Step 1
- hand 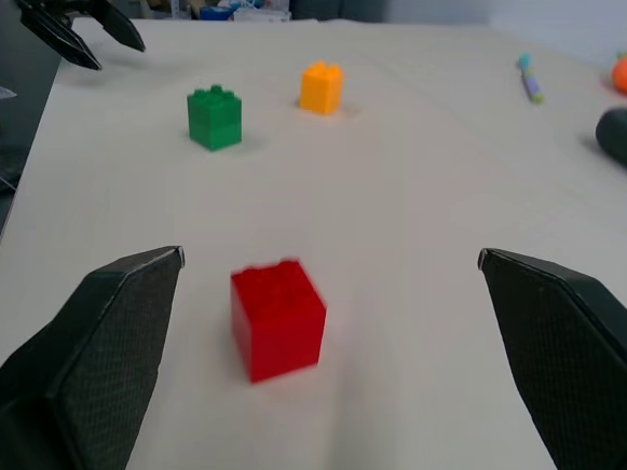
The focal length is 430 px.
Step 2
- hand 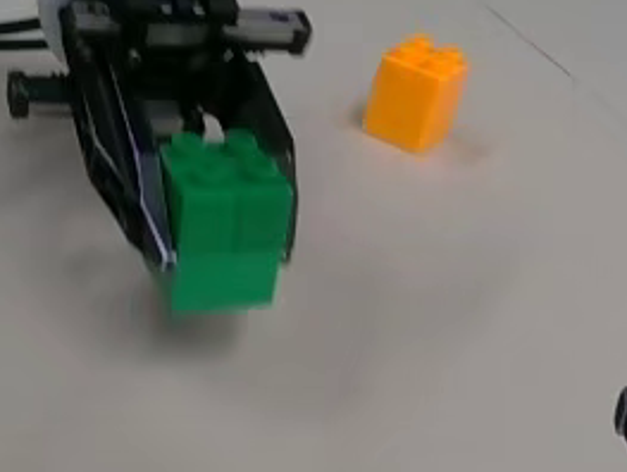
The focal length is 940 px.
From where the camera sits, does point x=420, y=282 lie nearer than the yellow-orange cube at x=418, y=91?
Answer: yes
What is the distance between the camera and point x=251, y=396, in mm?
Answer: 272 mm, roughly.
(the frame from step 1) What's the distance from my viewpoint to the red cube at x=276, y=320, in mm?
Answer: I'd say 162 mm.
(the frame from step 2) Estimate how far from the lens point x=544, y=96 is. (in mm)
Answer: Looks like 526 mm.
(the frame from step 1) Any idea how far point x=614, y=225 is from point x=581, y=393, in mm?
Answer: Approximately 290 mm.
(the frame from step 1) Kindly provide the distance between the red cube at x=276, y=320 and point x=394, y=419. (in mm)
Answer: Roughly 62 mm in a straight line.
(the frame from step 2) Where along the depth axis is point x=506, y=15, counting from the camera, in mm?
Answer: Maybe 630 mm.
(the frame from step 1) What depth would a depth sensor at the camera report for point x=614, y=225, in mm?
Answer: Around 300 mm.
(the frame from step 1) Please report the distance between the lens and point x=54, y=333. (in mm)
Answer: 60 mm.
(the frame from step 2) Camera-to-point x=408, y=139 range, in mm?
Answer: Somewhere near 431 mm.
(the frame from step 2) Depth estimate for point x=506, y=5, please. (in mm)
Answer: 652 mm or so.
